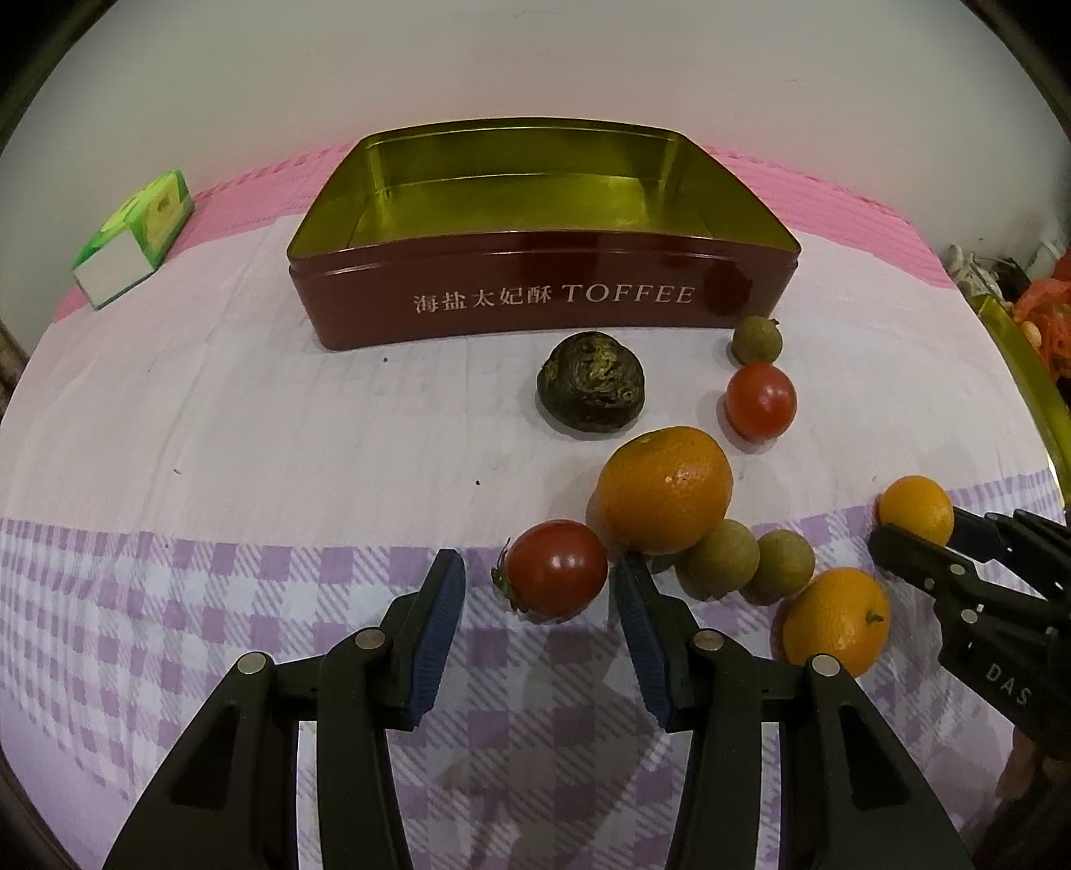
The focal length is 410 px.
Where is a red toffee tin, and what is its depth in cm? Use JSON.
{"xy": [535, 297], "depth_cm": 16.2}
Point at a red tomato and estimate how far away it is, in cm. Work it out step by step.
Position in the image: (557, 567)
Edges: (509, 601), (599, 539)
Span in the image = sqrt((599 - 509)^2 + (601 - 539)^2) = 109 px
True span: about 3.0 cm
Distance = focal length * true span / span in the image = 410 * 3.0 / 109 = 11.3 cm
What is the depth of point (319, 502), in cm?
13.4
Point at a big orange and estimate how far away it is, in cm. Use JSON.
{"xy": [662, 488], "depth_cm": 10.5}
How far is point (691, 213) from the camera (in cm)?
24.8
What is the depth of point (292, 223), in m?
0.230
